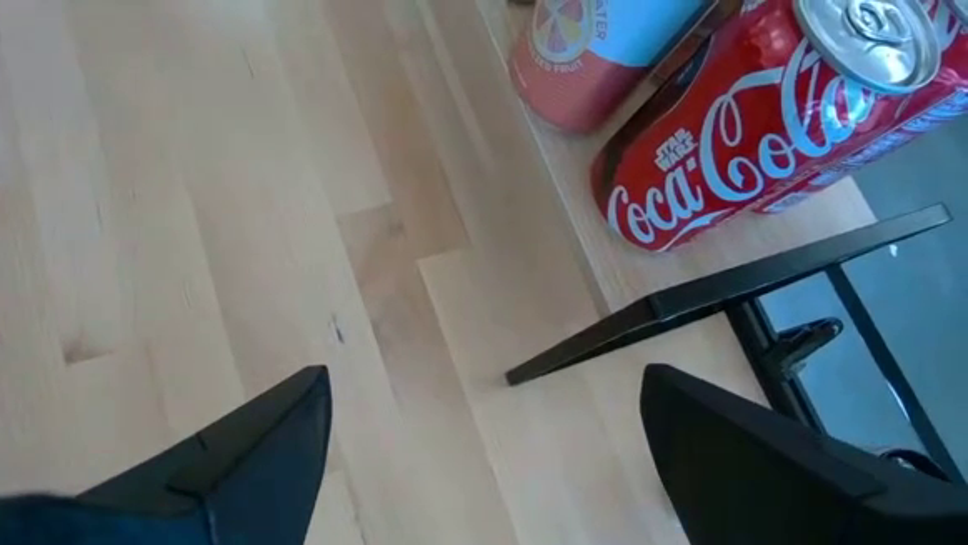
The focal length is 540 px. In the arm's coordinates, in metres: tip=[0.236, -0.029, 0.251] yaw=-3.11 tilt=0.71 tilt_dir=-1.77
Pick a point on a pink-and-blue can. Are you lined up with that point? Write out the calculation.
Pink-and-blue can: pixel (593, 42)
Where the gripper would land if lowered straight down: (372, 455)
Gap right in the picture ~ 0.069 m
Gap up in the picture ~ 0.156 m
Picture right, in the arm's axes = (cos(yaw), sin(yaw)) = (cos(-3.11), sin(-3.11)) = (-1.000, -0.032)
Picture up, in the arm's axes = (-sin(yaw), cos(yaw)) = (0.032, -1.000)
Move = gap right * picture right + gap up * picture up = 0.069 * (-1.000, -0.032) + 0.156 * (0.032, -1.000) = (-0.064, -0.158) m
New position = tip + move = (0.236, -0.029) + (-0.064, -0.158) = (0.172, -0.187) m
Distance to move = sqrt((-0.064)**2 + (-0.158)**2) = 0.170 m
Lined up (within 0.02 m)? 0.170 >= 0.02, so no
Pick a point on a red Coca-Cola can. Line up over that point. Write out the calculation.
Red Coca-Cola can: pixel (752, 124)
Where the gripper would land if lowered straight down: (372, 455)
Gap right in the picture ~ 0.105 m
Gap up in the picture ~ 0.097 m
Picture right, in the arm's axes = (cos(yaw), sin(yaw)) = (cos(-3.11), sin(-3.11)) = (-1.000, -0.032)
Picture up, in the arm's axes = (-sin(yaw), cos(yaw)) = (0.032, -1.000)
Move = gap right * picture right + gap up * picture up = 0.105 * (-1.000, -0.032) + 0.097 * (0.032, -1.000) = (-0.102, -0.100) m
New position = tip + move = (0.236, -0.029) + (-0.102, -0.100) = (0.134, -0.129) m
Distance to move = sqrt((-0.102)**2 + (-0.100)**2) = 0.143 m
Already lined up (within 0.02 m)? 0.143 >= 0.02, so no
